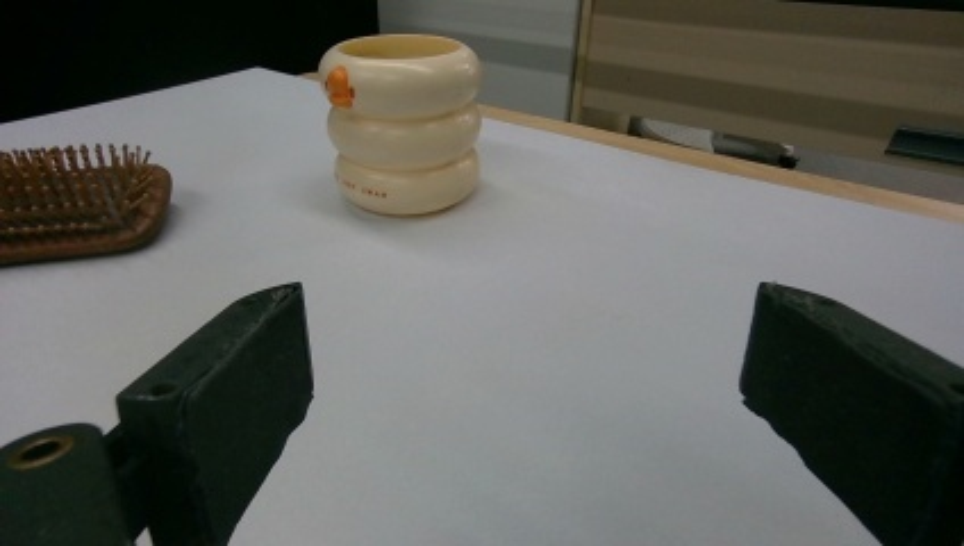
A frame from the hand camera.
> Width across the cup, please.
0.097 m
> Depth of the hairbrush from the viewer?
0.291 m
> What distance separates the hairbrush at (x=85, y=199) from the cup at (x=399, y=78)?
0.200 m
